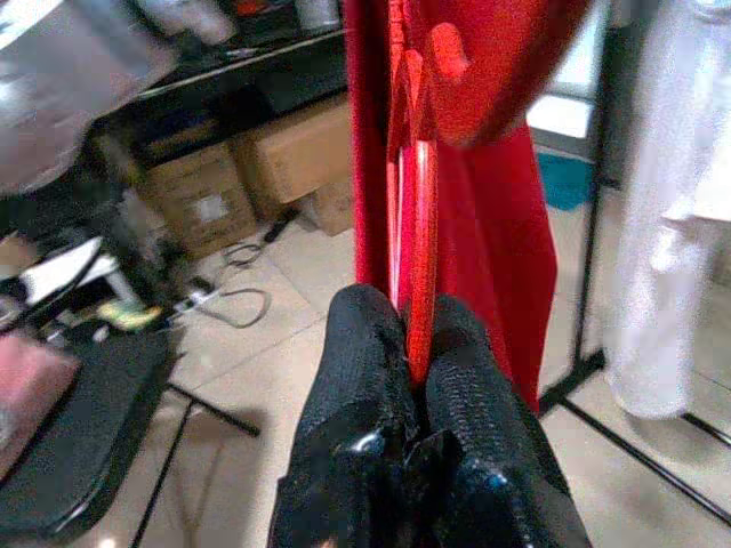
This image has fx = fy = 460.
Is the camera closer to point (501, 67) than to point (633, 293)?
yes
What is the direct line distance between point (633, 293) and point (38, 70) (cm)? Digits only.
74.6
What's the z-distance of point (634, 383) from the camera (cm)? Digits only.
75.2
